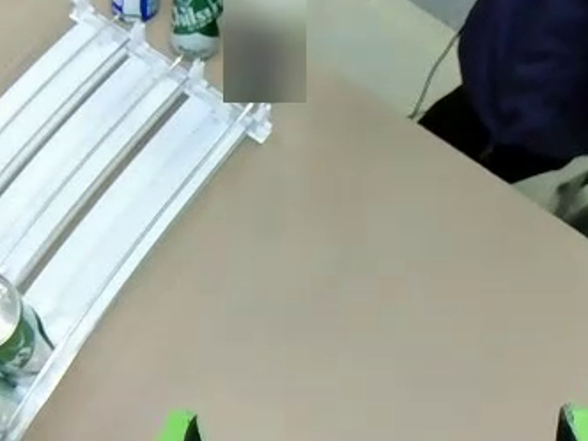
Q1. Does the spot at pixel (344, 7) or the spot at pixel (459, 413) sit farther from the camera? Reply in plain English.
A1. Between the spot at pixel (344, 7) and the spot at pixel (459, 413), the greater distance from the camera belongs to the spot at pixel (344, 7).

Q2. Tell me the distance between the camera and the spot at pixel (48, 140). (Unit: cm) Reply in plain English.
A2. The camera sees the spot at pixel (48, 140) at a depth of 56.6 centimeters.

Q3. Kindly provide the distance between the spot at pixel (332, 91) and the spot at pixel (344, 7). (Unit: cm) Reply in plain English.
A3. A string stretched from the spot at pixel (332, 91) to the spot at pixel (344, 7) would measure 131.5 centimeters.

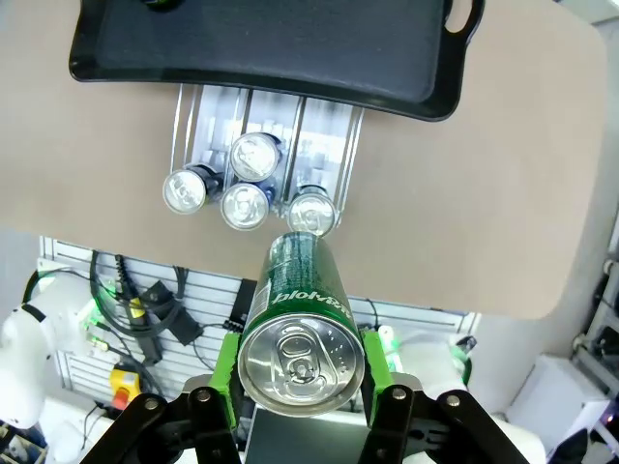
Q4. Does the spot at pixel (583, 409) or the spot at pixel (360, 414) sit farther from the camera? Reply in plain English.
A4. Between the spot at pixel (583, 409) and the spot at pixel (360, 414), the greater distance from the camera belongs to the spot at pixel (583, 409).

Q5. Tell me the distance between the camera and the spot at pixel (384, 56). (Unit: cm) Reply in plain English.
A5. The camera sees the spot at pixel (384, 56) at a depth of 38.3 centimeters.

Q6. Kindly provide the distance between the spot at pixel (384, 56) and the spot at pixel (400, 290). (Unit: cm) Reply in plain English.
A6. A string stretched from the spot at pixel (384, 56) to the spot at pixel (400, 290) would measure 35.3 centimeters.

